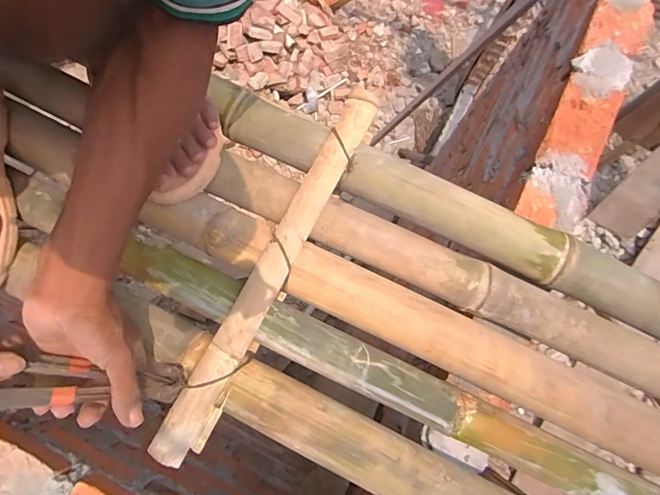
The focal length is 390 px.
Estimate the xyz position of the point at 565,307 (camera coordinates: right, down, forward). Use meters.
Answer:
(0.261, 0.067, 0.441)

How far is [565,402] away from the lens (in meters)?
0.409

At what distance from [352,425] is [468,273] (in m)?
0.208

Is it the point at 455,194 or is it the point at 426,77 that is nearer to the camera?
the point at 455,194

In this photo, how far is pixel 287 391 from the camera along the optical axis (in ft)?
1.333

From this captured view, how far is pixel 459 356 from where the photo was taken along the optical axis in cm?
41.6

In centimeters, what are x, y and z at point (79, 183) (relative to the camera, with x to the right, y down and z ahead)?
(-19.4, -5.0, 29.4)

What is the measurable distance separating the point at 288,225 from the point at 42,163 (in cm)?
30.2

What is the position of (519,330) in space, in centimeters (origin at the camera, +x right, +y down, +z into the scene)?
(21.8, 9.5, 45.7)

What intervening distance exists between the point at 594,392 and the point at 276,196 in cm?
39.6

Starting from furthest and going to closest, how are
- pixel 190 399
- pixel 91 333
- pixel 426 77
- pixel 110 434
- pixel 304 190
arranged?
pixel 426 77
pixel 110 434
pixel 304 190
pixel 190 399
pixel 91 333

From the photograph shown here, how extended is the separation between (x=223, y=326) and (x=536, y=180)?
0.451 metres

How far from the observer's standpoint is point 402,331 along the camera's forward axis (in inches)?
16.58

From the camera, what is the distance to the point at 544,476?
40.7cm

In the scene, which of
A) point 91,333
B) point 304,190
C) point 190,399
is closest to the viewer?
point 91,333

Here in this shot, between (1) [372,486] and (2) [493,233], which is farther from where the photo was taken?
(2) [493,233]

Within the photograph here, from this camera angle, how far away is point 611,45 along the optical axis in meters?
0.596

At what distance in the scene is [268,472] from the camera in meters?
0.778

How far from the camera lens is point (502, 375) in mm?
412

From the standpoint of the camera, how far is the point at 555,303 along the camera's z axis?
17.49 inches

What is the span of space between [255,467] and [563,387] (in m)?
0.603

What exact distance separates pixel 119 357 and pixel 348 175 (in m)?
0.299

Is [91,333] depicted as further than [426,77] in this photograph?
No
